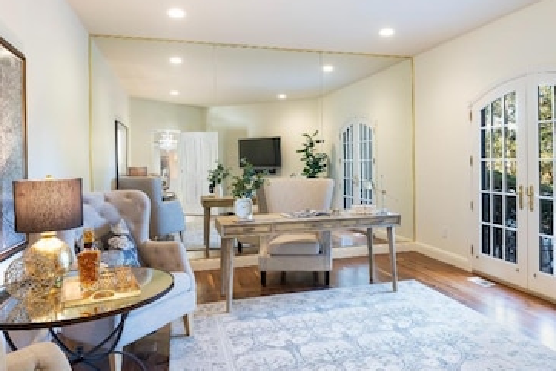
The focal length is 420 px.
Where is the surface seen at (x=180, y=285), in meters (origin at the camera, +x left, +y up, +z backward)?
(0.61, -0.64, -2.85)

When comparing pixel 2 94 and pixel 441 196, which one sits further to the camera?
pixel 441 196

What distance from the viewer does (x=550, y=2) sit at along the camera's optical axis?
3.33 m

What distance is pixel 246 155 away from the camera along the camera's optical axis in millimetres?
5185

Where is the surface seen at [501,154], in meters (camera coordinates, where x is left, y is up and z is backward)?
(-2.27, 0.32, -4.06)

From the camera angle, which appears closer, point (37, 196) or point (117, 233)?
point (37, 196)

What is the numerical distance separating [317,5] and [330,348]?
280 cm

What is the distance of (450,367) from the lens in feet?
8.28

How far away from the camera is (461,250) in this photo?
4688mm

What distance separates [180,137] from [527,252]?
3882 millimetres

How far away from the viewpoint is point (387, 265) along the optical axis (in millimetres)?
4869

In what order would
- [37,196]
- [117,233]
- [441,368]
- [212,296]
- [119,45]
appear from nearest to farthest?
[37,196]
[441,368]
[117,233]
[212,296]
[119,45]

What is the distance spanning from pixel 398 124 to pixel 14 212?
451 centimetres

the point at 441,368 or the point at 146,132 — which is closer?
the point at 441,368

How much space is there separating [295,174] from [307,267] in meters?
1.54

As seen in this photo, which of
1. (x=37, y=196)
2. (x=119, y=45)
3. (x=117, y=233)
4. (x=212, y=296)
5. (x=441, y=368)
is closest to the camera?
(x=37, y=196)

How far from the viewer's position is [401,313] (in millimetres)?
3393

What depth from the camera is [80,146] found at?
4.07m

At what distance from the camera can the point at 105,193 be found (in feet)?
10.9

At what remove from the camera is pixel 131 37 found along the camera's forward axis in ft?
15.4

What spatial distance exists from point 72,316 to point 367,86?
15.5 feet

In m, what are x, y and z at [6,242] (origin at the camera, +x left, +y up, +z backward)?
(1.41, -0.29, -2.38)

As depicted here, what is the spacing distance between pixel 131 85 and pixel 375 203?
3426 millimetres
